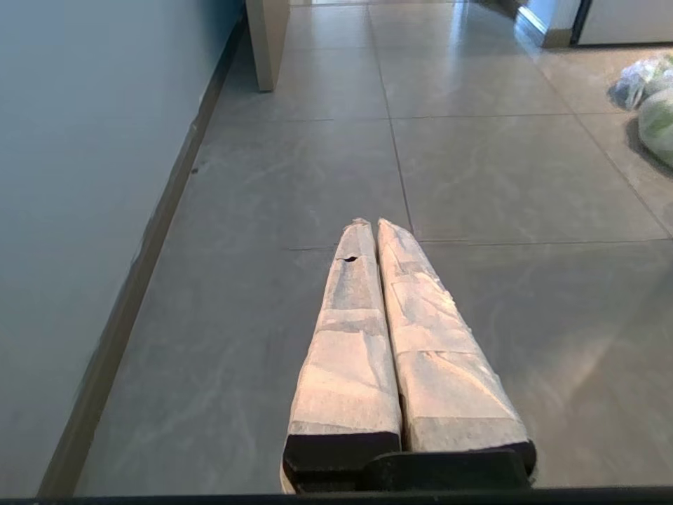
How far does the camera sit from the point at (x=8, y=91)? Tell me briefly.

I'd estimate 0.60 m.

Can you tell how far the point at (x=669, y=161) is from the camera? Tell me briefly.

Looks like 1.27 m.

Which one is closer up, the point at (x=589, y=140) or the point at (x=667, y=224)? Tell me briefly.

Looks like the point at (x=667, y=224).

